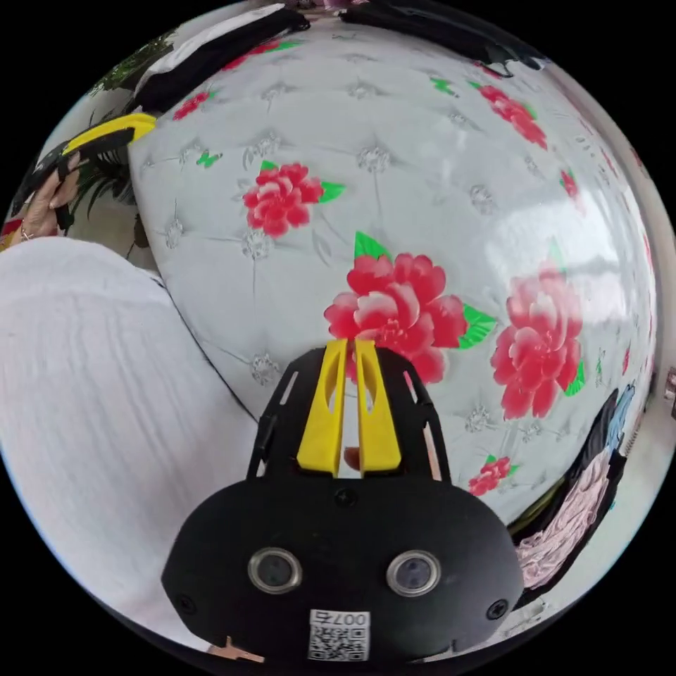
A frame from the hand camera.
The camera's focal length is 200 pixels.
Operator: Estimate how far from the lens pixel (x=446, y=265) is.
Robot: It's about 13 centimeters away.
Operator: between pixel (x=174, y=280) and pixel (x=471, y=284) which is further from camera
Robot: That would be pixel (x=174, y=280).
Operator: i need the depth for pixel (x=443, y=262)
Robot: Pixel (x=443, y=262) sits about 13 centimeters away.
